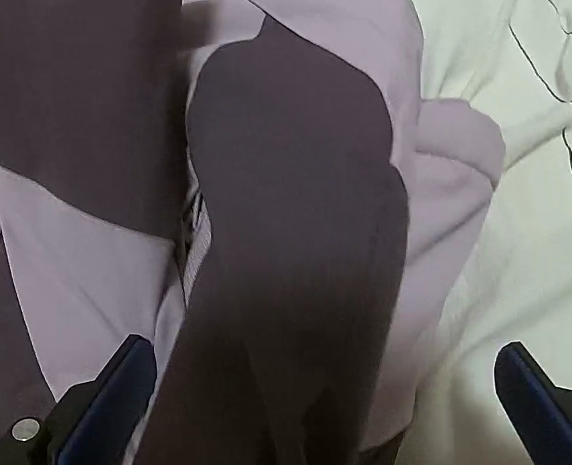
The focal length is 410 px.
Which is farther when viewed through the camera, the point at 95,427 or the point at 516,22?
the point at 516,22

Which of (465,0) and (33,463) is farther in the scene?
(465,0)

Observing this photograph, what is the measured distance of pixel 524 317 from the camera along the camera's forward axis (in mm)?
169

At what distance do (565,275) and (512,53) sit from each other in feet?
0.57

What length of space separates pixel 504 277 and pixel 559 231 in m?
0.04

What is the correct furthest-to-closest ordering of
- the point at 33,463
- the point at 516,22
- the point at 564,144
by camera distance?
the point at 516,22 > the point at 564,144 > the point at 33,463

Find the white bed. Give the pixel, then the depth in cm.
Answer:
(559, 167), 20.0 cm

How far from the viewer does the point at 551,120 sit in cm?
21.4

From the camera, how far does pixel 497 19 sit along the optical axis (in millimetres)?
274

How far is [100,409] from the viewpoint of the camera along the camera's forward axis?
0.08 meters

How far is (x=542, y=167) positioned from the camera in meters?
0.20

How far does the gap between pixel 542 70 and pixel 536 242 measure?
147mm

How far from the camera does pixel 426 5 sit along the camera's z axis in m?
0.29

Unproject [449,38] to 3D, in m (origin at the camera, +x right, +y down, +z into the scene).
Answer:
(0.118, -0.143, 0.261)

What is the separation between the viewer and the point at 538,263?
0.18 metres

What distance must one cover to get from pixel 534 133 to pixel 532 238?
7.3 cm

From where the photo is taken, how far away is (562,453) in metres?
0.06

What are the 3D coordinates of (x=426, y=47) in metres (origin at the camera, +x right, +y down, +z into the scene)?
(0.100, -0.135, 0.264)

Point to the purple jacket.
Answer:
(138, 167)
